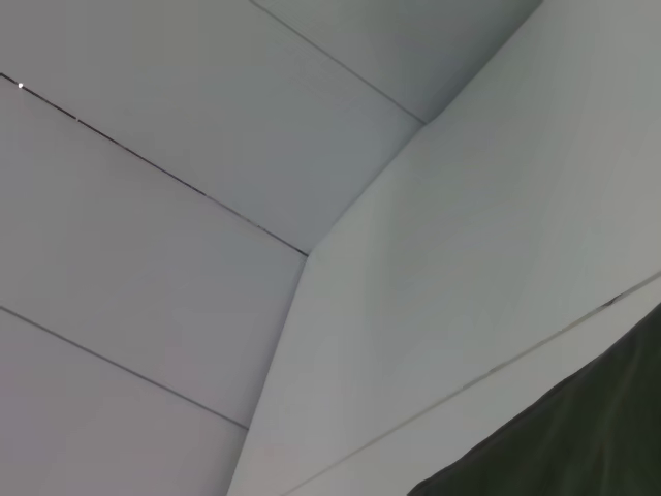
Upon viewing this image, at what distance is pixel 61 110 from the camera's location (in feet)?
3.560

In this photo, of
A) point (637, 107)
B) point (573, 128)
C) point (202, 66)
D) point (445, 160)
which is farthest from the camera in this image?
point (202, 66)

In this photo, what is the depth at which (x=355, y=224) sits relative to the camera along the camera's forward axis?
1.103 meters

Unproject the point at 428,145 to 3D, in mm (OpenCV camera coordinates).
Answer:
(146, -168, 997)

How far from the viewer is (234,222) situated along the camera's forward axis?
3.945 feet

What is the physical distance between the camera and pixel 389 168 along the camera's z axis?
1108mm

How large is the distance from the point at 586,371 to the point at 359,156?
764 millimetres

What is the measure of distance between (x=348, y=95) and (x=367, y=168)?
5.90 inches

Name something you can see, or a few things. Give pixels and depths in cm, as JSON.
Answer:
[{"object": "shirt", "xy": [578, 439], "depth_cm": 38.1}]

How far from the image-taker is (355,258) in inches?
39.49

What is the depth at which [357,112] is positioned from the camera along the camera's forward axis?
1.059 meters

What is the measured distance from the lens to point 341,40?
0.978 m

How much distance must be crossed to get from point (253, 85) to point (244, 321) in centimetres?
41.2

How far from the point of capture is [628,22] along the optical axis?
622mm

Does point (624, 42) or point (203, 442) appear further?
point (203, 442)

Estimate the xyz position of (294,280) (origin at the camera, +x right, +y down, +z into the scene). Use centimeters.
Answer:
(-8.2, 5.9, 123.3)

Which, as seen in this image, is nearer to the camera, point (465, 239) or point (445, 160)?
point (465, 239)

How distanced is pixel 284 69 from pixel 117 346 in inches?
20.15
